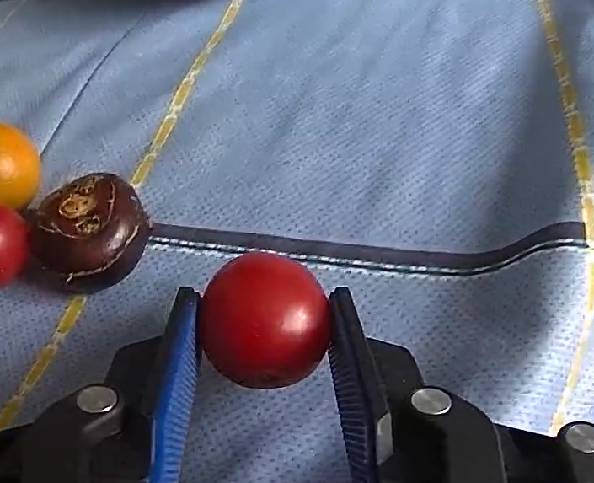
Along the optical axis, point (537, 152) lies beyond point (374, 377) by 74 millimeters.
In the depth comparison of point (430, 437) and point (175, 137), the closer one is point (430, 437).
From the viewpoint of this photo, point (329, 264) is 159 millimeters away.
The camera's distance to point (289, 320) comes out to 112 millimeters.
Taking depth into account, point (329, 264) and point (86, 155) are 108 millimeters apart.
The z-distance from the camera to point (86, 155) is 193 millimeters.
